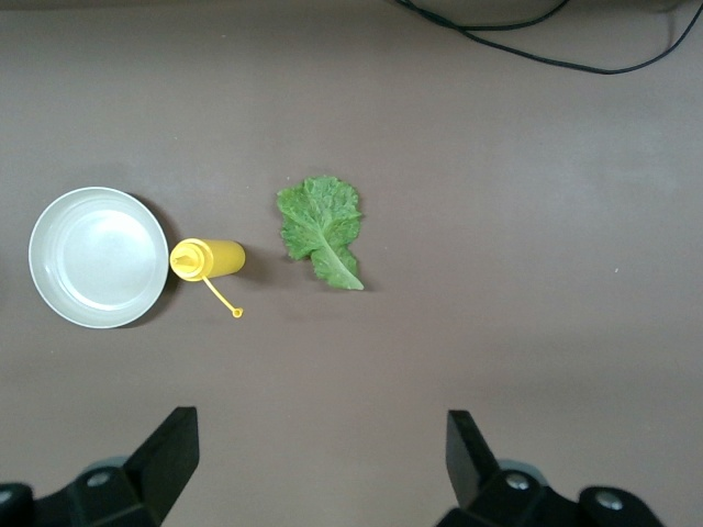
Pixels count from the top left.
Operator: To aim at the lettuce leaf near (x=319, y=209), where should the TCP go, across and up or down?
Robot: Correction is 33 millimetres to the left and 87 millimetres up.
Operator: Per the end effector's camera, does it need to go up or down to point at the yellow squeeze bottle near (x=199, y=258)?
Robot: Nudge it up.
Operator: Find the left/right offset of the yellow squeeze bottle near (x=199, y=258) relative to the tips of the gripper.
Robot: 138 millimetres to the left.
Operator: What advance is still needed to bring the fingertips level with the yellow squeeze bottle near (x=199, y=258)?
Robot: 259 millimetres forward.
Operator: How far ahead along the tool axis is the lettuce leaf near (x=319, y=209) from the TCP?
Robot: 432 millimetres from the fingertips.
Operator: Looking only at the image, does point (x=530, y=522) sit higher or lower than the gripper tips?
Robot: Point (x=530, y=522) is lower in the image.
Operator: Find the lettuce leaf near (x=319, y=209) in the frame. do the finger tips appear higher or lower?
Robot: The finger tips are lower in the frame.
